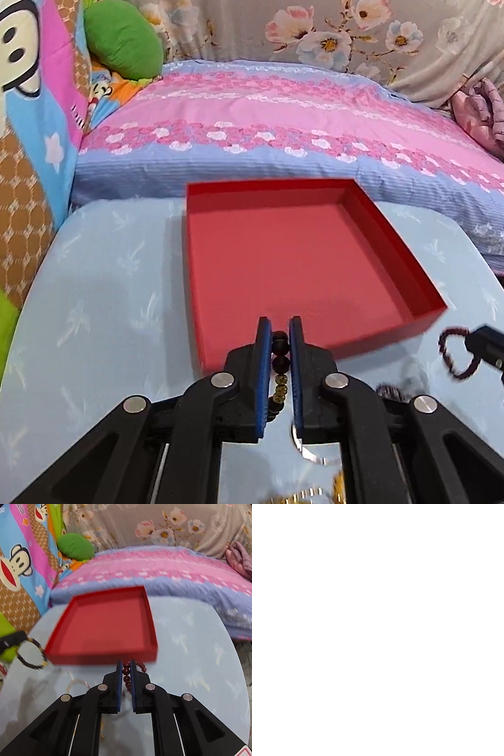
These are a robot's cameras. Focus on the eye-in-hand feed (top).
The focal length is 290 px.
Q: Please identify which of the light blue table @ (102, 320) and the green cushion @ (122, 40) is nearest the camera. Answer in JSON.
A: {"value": "light blue table"}
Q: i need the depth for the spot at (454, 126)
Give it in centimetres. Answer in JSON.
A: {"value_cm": 91.7}
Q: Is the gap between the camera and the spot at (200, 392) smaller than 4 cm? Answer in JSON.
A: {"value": false}
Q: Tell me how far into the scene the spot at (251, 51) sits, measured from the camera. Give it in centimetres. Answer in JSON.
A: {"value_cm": 94.3}
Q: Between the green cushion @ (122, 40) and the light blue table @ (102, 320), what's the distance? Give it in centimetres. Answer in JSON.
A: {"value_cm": 77.4}
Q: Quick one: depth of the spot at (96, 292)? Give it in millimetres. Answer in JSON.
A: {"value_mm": 287}
